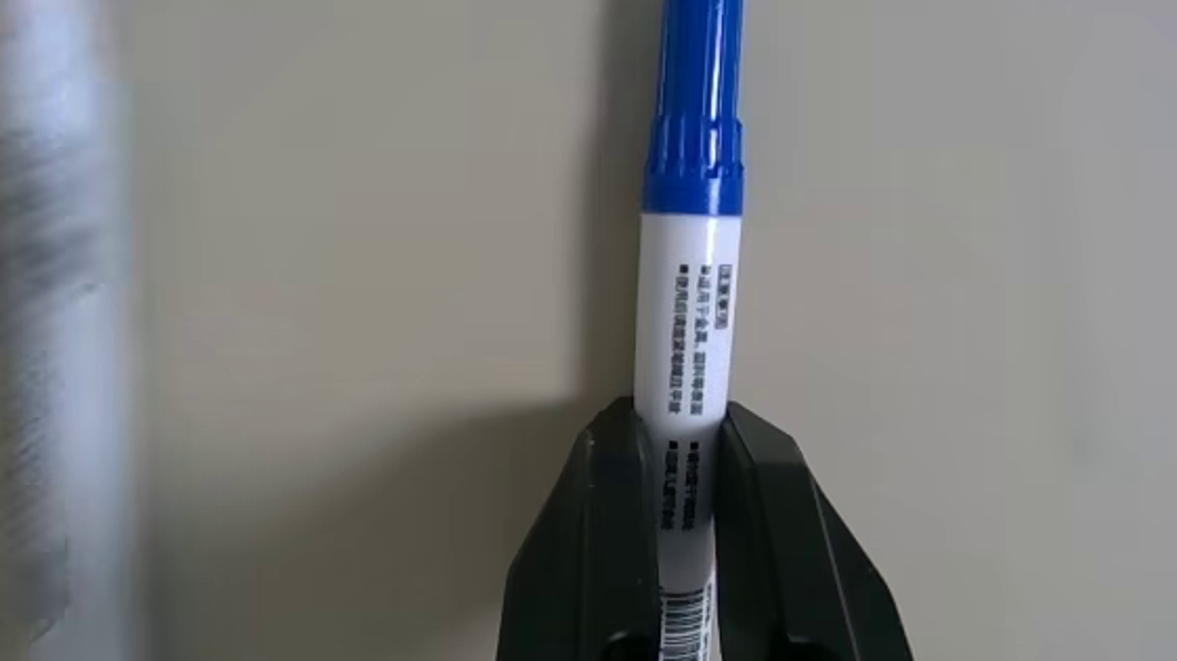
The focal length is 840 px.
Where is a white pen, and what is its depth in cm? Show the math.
Location: (693, 179)
Edge pixels: (637, 360), (729, 366)
Size in pixels = sqrt((729 - 637)^2 + (366 - 360)^2) = 92 px
True size: about 1.3 cm
Depth = focal length * true size / size in pixels = 840 * 1.3 / 92 = 11.9 cm
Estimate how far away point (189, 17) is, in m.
0.11
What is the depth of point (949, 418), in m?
0.13
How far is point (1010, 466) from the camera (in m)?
0.13
